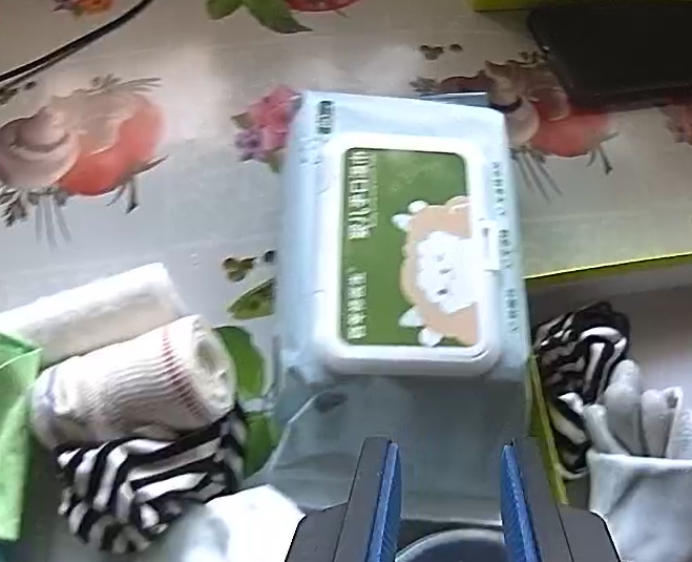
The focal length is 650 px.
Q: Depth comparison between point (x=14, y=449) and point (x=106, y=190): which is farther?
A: point (x=106, y=190)
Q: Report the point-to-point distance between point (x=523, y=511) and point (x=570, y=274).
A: approx. 19.0 cm
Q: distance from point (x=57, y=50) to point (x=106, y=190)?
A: approx. 10.7 cm
